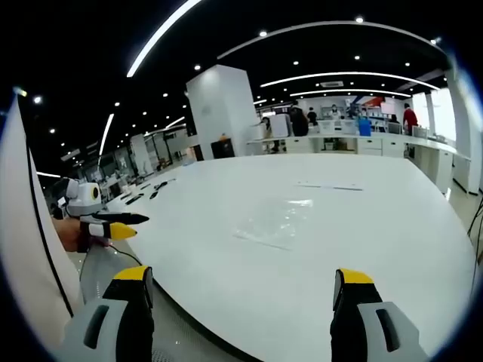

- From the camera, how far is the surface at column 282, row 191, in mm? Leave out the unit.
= 603
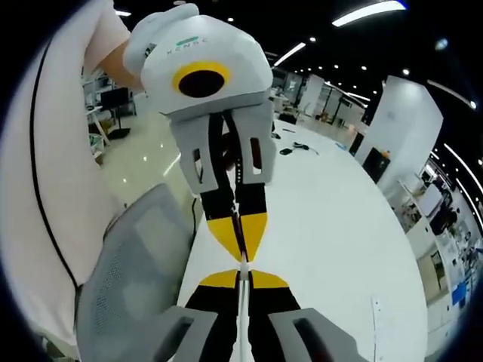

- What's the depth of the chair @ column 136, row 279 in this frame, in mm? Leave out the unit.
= 215
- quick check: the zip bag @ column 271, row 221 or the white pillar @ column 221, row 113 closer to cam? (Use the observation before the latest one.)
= zip bag
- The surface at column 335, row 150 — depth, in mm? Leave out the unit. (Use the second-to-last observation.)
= 4351
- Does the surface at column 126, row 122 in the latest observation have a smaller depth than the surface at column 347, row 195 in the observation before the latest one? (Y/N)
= N
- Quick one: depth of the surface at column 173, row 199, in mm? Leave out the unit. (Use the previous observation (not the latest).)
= 790
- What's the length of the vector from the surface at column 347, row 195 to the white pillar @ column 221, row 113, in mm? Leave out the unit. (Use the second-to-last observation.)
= 3030
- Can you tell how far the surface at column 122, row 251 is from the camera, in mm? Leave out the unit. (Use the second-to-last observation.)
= 412
